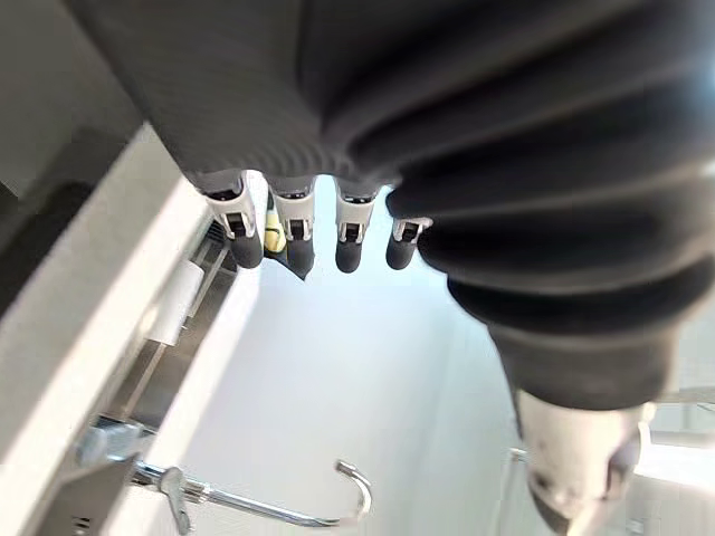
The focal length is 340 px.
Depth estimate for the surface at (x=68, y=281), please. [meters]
about 0.179 meters
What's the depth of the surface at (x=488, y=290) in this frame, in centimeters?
about 8.5 centimeters
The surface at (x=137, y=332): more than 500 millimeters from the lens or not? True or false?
false
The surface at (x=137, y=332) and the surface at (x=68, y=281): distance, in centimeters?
about 5.9 centimeters
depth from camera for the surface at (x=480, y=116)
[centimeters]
about 5.4 centimeters
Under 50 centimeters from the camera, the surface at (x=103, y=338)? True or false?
true
